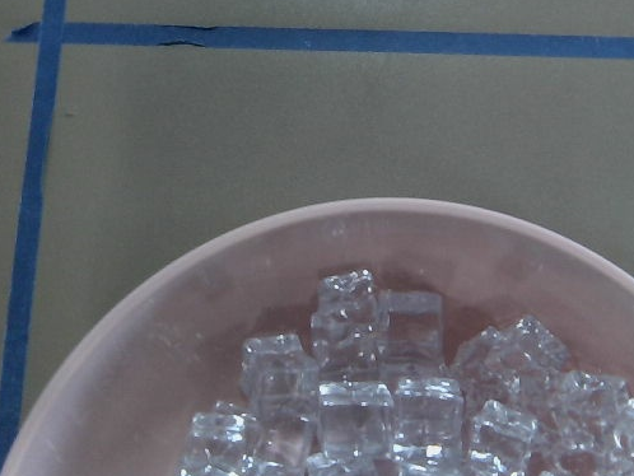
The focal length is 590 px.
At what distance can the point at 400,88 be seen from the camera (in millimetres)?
256

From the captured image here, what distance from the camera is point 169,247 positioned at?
0.830 ft

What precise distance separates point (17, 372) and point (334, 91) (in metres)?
0.18

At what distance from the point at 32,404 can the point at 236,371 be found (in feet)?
0.32

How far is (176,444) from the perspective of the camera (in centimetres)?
20.6

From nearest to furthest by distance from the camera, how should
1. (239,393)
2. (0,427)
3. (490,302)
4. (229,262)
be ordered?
1. (229,262)
2. (490,302)
3. (239,393)
4. (0,427)

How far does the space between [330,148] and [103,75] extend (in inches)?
4.15

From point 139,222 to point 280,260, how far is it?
0.11 meters

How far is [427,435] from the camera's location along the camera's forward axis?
0.658ft

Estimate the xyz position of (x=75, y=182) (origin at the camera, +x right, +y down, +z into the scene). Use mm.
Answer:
(-104, -24, 257)

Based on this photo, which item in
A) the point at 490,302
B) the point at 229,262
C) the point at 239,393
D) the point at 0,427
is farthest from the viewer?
the point at 0,427

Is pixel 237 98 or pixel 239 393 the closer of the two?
pixel 239 393

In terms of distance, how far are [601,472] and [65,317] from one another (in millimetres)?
209

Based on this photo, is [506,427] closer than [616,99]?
Yes

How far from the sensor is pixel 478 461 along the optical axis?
19.8cm

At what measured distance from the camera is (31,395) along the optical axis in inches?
9.80

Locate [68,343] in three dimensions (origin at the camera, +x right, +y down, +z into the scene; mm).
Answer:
(-103, 44, 250)

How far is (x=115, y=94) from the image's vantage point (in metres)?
0.26

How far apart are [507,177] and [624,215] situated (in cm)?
5.3

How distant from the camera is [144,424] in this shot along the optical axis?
0.19 meters

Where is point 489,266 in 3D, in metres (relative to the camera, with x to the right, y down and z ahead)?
(0.051, 0.008, 0.171)

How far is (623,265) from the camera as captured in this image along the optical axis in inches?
9.68
